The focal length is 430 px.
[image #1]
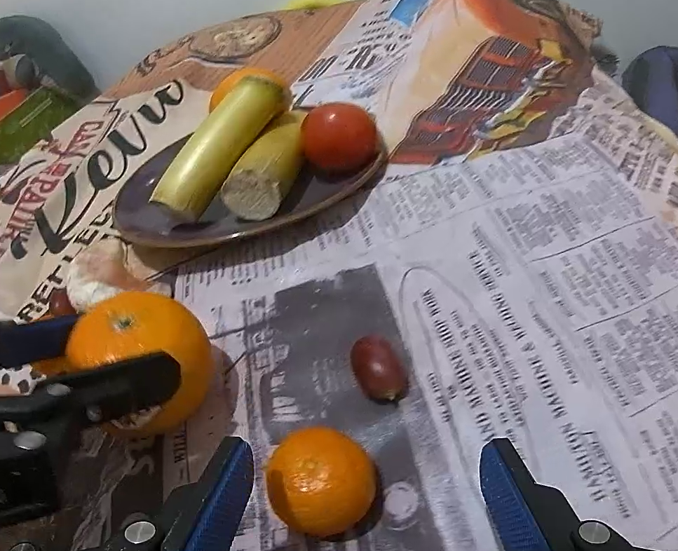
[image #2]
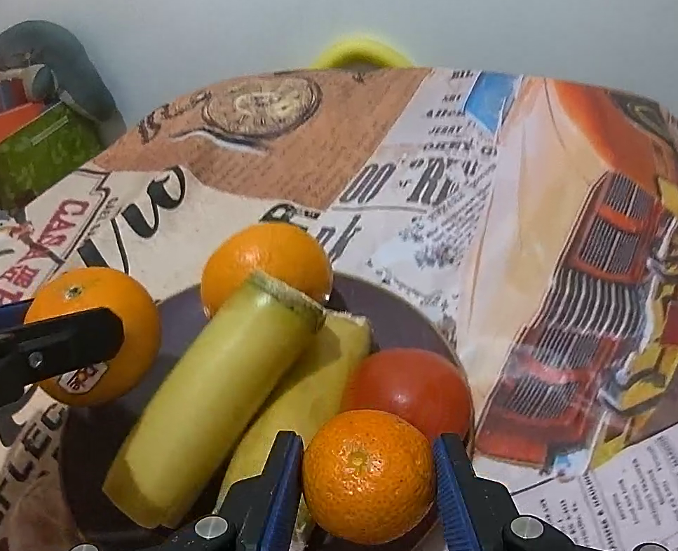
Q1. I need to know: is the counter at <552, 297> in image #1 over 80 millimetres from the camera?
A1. yes

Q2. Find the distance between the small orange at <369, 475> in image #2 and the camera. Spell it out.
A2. ninety-six millimetres

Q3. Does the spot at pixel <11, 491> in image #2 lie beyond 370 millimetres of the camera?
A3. no

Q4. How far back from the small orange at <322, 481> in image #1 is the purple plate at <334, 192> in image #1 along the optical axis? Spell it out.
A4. one hundred thirty-two millimetres

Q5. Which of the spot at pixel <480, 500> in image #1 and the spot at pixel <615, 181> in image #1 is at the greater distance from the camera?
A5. the spot at pixel <615, 181> in image #1

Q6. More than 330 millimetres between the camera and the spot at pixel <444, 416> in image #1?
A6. no

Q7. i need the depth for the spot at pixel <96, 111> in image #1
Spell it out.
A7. five hundred three millimetres

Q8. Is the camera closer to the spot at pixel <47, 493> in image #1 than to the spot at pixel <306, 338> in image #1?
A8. yes

